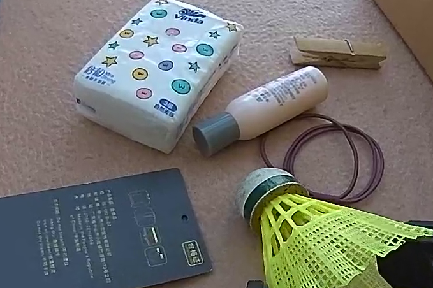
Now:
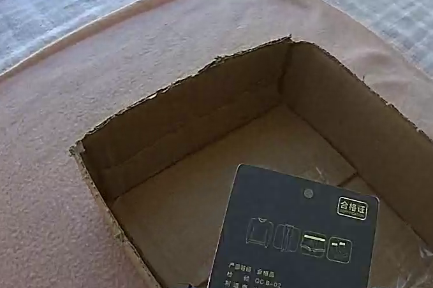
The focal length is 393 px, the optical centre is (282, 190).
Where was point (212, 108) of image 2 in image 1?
out of view
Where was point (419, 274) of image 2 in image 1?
out of view
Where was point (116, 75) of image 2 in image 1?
out of view
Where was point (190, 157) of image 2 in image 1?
out of view
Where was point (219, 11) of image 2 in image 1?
out of view
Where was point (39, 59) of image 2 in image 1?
out of view
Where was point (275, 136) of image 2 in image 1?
out of view
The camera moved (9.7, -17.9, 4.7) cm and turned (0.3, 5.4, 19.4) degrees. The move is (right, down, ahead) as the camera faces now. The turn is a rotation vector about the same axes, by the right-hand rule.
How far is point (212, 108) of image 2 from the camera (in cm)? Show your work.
Match in image 1: out of view, so can't triangulate
Depth ~ 25.0 cm
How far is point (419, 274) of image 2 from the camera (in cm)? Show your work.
Match in image 1: out of view, so can't triangulate
Depth ~ 24.4 cm
